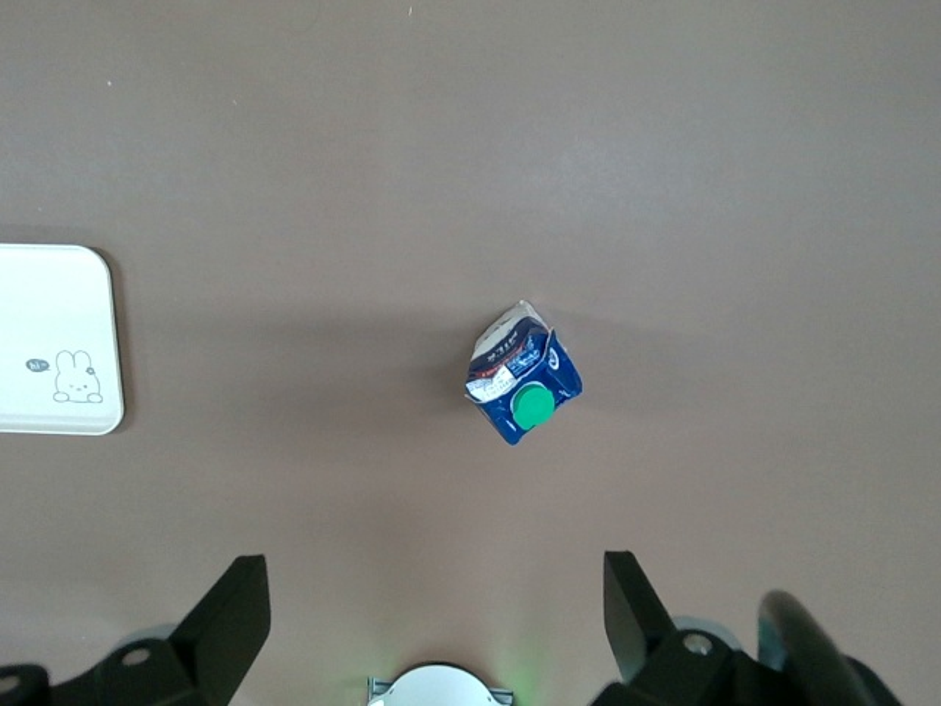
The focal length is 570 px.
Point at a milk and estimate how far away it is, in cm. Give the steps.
Position in the image: (521, 390)
Edges: (479, 408), (556, 340)
Size in pixels = √((556 − 479)² + (408 − 340)²) = 103 px
Physical size ≈ 8.3 cm
Distance from the camera = focal length × physical size / size in pixels = 570 × 8.3 / 103 = 45.9 cm
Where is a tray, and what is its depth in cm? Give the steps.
Position in the image: (59, 359)
Edges: (61, 246), (61, 433)
Size in pixels = 433 − 246 = 187 px
Physical size ≈ 22.1 cm
Distance from the camera = focal length × physical size / size in pixels = 570 × 22.1 / 187 = 67.4 cm
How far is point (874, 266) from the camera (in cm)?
59.8
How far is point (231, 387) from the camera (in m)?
0.658
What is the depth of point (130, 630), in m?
0.735
